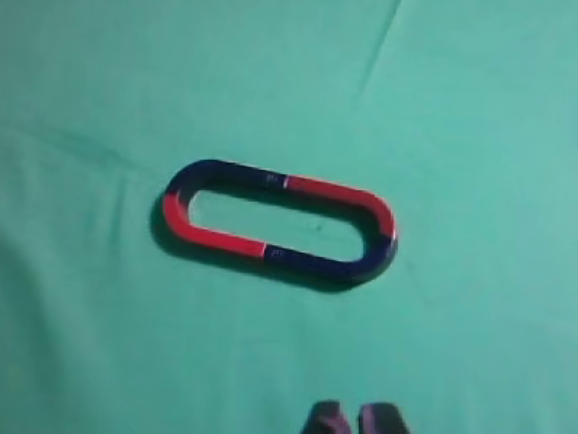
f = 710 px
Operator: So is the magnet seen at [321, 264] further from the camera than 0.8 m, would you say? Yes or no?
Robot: No.
